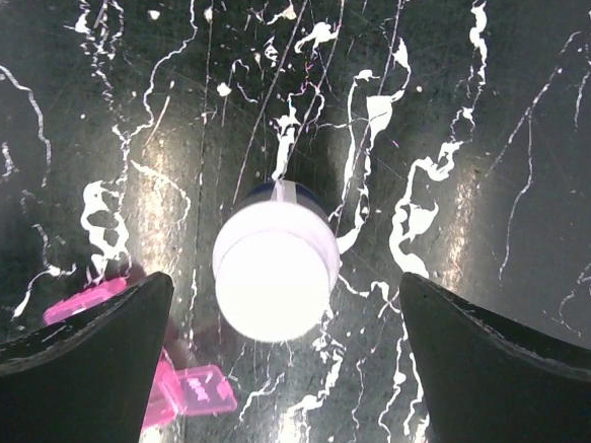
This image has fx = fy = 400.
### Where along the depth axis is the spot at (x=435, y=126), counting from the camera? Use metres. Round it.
0.20

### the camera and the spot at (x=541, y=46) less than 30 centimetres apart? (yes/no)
yes

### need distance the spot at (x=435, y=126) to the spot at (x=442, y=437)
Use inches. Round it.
6

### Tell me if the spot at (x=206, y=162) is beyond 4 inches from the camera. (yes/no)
yes

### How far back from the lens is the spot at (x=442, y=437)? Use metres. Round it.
0.11

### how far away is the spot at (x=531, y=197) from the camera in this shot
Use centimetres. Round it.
21

